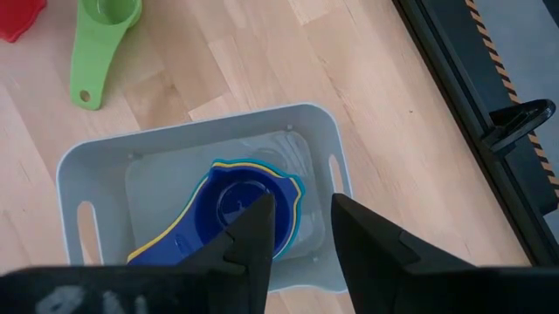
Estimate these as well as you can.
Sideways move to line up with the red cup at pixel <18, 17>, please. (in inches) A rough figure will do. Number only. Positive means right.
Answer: -10
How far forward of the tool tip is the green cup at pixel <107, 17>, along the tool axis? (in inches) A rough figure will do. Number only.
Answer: 8
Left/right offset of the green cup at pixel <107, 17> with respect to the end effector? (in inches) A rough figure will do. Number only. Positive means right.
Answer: -7
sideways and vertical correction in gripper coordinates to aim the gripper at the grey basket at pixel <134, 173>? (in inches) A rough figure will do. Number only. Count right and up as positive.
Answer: [-6, -2]
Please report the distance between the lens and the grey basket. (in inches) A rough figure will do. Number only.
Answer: 10
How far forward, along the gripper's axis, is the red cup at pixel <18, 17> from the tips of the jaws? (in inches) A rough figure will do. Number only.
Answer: 8
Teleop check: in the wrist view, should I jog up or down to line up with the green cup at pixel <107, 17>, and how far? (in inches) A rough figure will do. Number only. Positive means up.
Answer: +3
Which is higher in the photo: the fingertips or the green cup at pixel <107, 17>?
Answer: the green cup at pixel <107, 17>
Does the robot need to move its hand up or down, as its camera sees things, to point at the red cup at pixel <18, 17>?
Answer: up
